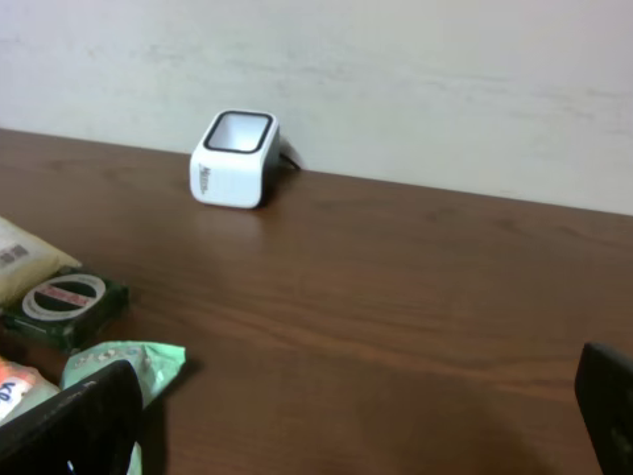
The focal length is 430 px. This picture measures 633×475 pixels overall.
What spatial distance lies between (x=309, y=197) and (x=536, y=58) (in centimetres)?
32.0

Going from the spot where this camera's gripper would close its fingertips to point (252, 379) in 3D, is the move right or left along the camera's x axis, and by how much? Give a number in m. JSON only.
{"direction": "left", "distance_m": 0.051}

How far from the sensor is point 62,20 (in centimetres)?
62.4

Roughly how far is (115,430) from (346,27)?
0.539 meters

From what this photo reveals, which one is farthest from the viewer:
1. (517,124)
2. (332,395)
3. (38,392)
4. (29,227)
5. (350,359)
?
(517,124)

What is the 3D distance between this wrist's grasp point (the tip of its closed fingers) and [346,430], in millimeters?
198

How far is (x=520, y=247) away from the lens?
1.517ft

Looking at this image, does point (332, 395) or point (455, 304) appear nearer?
point (332, 395)

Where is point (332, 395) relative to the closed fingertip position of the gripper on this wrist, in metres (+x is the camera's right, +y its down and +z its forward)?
(0.005, 0.074, 0.199)

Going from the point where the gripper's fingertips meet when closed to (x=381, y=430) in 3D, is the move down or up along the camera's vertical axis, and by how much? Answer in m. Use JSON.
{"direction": "down", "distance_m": 0.089}

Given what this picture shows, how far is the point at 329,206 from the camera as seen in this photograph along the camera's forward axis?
1.761 feet

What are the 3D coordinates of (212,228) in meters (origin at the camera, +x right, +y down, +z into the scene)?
(-0.113, -0.009, 0.482)

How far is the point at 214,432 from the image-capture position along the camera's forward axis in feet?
0.889

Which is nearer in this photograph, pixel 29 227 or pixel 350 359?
pixel 350 359

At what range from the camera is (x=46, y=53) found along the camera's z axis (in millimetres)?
656

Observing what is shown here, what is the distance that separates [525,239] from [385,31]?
0.988 feet

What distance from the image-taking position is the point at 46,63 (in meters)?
0.664

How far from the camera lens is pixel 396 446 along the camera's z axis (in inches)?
10.28

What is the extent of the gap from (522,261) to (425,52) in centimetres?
27.7

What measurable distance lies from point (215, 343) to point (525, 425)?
0.228 meters

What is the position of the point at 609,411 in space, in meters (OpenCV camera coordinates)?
(0.056, 0.033, 0.077)

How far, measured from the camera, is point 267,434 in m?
0.269

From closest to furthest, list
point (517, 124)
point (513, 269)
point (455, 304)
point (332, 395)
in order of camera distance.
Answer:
point (332, 395), point (455, 304), point (513, 269), point (517, 124)

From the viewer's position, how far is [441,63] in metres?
0.514

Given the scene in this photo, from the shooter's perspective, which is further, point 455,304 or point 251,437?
point 455,304

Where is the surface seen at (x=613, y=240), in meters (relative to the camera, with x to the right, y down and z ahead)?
(0.352, 0.004, 0.478)

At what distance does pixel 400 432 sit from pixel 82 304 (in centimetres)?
25.1
